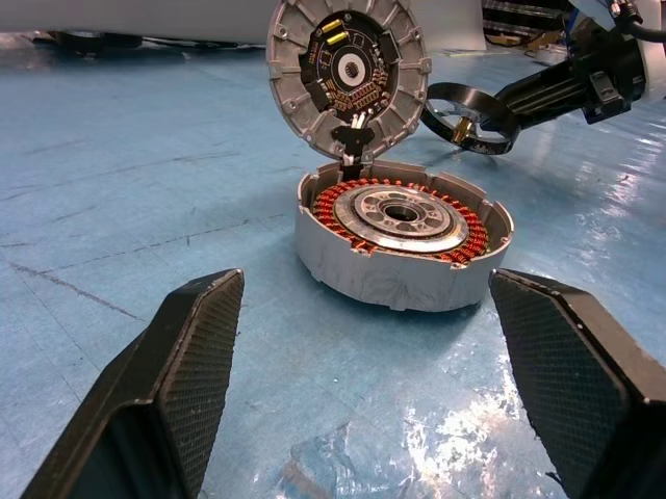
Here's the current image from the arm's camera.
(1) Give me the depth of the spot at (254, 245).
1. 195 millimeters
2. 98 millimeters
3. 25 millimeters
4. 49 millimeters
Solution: 1
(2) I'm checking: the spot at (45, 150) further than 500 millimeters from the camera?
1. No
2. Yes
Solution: 1
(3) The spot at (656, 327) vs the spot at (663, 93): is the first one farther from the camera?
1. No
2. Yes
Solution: 1
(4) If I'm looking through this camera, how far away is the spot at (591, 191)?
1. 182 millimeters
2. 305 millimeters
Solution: 2
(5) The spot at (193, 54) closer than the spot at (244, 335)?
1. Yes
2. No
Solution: 2
